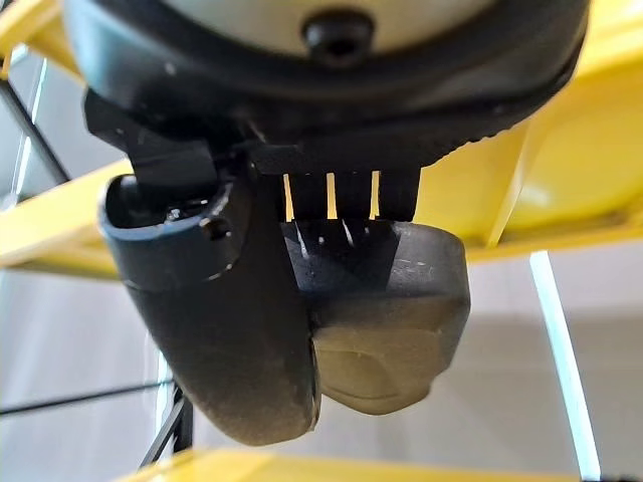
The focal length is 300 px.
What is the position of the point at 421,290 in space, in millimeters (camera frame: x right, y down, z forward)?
(29, 12, 85)

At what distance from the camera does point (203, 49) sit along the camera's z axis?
0.042m

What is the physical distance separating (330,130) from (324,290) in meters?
0.043

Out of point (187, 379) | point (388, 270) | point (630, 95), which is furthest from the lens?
point (630, 95)

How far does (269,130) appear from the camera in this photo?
5.4 cm

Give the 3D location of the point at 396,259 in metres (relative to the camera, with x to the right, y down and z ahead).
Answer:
(0.023, 0.003, 0.089)

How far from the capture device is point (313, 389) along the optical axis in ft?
0.257

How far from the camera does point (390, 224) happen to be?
0.096 meters

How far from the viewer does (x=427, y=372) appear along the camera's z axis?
102 millimetres

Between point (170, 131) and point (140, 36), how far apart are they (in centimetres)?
1.4

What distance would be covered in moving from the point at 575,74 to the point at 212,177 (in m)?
0.181

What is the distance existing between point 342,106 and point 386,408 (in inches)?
4.01

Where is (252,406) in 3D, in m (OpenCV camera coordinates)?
(-0.016, 0.038, 0.073)

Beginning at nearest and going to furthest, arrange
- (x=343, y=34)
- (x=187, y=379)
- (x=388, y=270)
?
(x=343, y=34) → (x=187, y=379) → (x=388, y=270)

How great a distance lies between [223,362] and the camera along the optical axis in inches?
2.46

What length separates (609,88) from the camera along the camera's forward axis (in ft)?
0.486

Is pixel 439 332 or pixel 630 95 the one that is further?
pixel 630 95

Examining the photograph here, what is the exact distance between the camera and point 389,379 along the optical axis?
104 millimetres

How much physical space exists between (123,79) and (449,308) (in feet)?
0.293

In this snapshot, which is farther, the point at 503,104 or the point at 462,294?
the point at 462,294

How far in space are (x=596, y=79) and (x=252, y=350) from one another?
197 millimetres

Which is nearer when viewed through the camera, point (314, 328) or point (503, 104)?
point (503, 104)

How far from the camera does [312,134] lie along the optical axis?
0.055m
